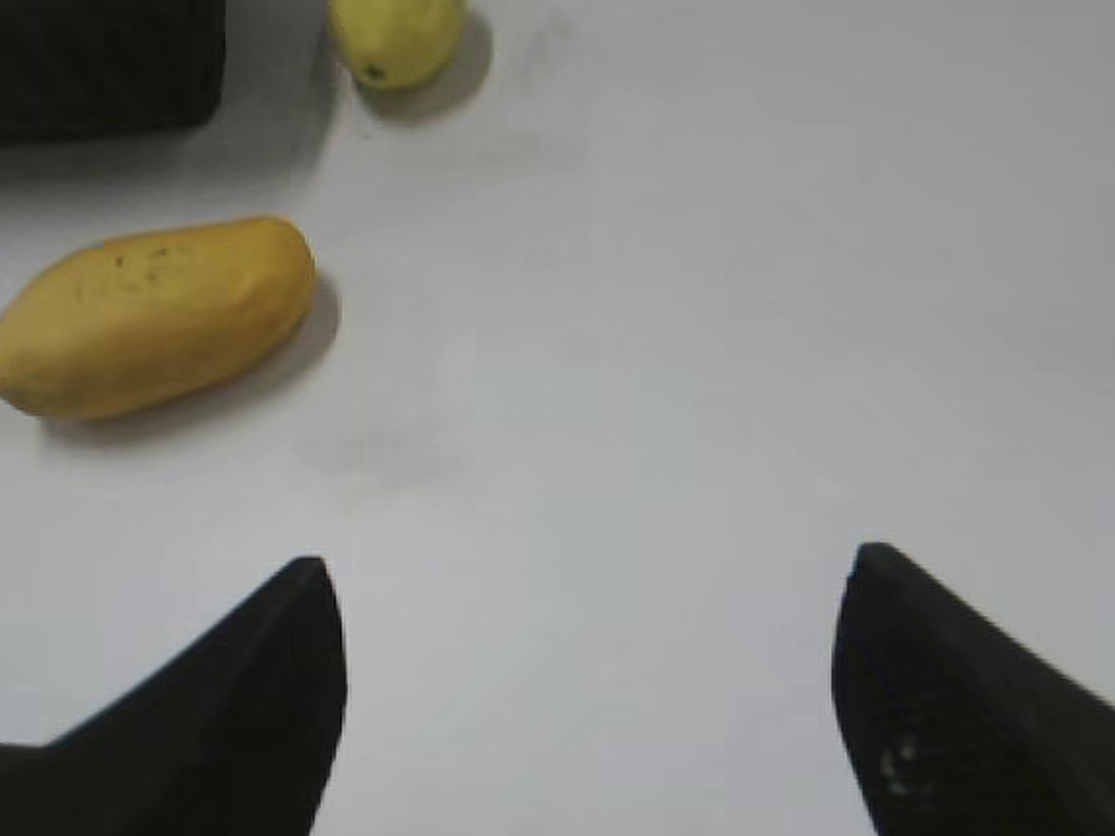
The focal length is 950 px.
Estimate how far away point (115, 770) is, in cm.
7.3
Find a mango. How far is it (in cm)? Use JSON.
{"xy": [150, 317], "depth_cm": 33.4}
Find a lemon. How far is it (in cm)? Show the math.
Position in the image: (397, 32)
Endpoints: (338, 46), (457, 46)
Size in pixels = 457 - 338 = 119 px
Physical size: about 5.1 cm
Distance from the camera = focal length * physical size / size in pixels = 950 * 5.1 / 119 = 40.7 cm
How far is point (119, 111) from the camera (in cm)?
41.0
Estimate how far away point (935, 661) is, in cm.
9.6
